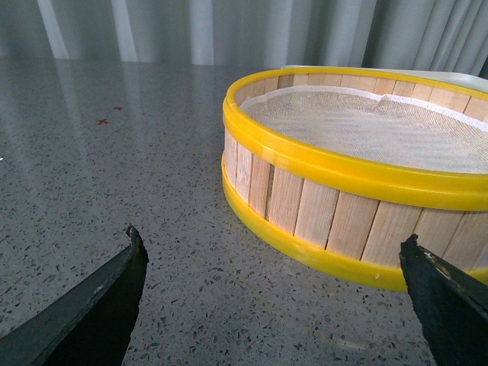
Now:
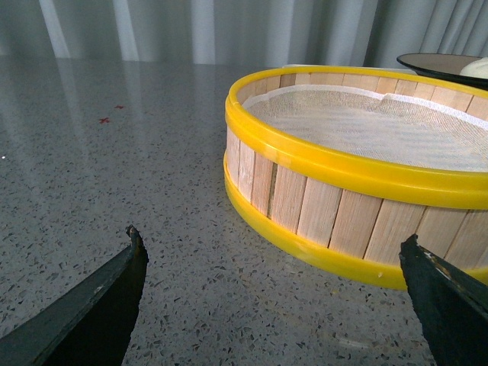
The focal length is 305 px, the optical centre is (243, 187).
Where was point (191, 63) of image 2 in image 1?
[189, 64]
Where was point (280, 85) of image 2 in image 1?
[278, 86]
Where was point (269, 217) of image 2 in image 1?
[267, 219]
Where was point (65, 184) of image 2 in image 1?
[62, 185]
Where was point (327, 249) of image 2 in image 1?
[324, 251]
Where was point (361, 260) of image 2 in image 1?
[358, 261]
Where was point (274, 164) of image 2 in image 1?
[272, 165]
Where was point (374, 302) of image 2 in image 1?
[371, 303]
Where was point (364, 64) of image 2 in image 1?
[362, 65]
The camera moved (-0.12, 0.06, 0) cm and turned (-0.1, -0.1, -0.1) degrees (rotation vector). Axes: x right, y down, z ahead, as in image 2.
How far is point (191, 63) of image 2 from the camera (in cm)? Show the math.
Same point in image 1: (189, 64)
Lens distortion: small
With the camera's turn undone = (189, 64) rotated by (0.1, 0.1, 0.1) degrees = (190, 63)
Parallax in x = 190 - 191 = -1 px, too small to triangulate
Depth ≈ 65.8 cm
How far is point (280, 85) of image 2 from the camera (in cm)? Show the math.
Same point in image 1: (278, 86)
Lens distortion: small
With the camera's turn undone = (278, 86) rotated by (0.1, 0.1, 0.1) degrees = (279, 85)
Parallax in x = 279 - 280 = -1 px, too small to triangulate
Depth ≈ 29.2 cm
